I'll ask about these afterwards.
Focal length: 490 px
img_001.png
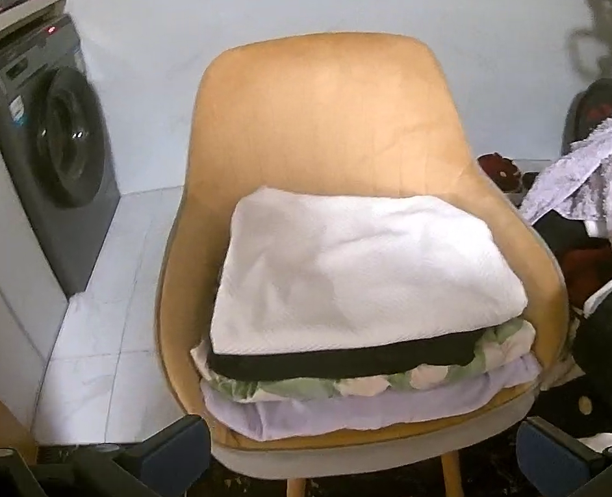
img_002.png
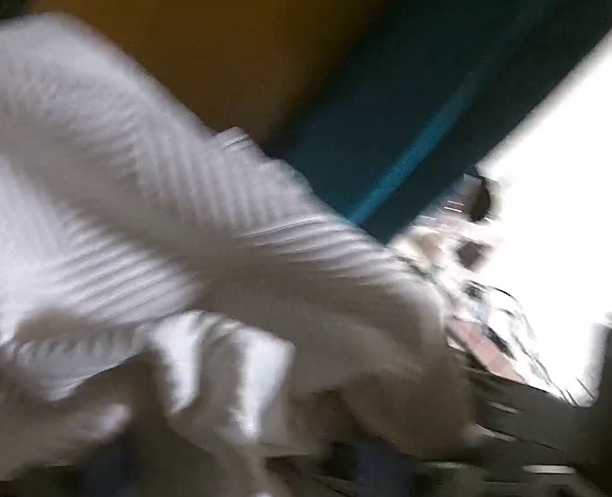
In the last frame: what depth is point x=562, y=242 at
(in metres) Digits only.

1.240

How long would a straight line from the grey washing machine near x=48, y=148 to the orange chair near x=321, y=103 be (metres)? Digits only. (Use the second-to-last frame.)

1.001

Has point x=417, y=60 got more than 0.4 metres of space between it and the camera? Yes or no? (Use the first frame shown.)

Yes

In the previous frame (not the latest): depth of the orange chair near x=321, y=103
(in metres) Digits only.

0.742

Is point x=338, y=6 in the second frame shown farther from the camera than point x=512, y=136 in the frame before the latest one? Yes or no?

No

